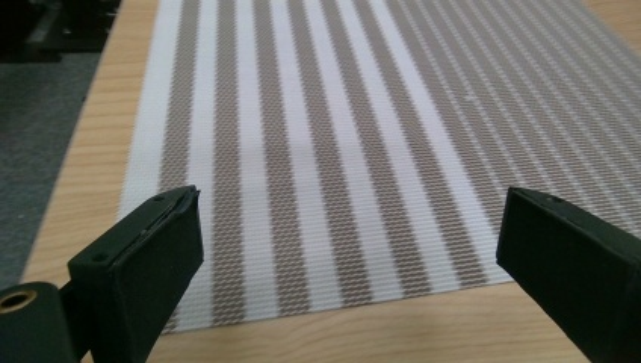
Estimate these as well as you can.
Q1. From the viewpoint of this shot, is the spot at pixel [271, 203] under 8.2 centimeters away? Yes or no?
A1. no

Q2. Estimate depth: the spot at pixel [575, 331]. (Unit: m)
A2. Depth: 0.067 meters.

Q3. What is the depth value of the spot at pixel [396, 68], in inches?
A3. It's roughly 7.4 inches from the lens.

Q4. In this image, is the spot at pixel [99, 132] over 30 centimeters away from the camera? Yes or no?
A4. no

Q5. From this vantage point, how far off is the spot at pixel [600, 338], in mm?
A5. Approximately 61 millimeters.

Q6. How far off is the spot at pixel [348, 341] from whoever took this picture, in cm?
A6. About 11.1 centimeters from the camera.

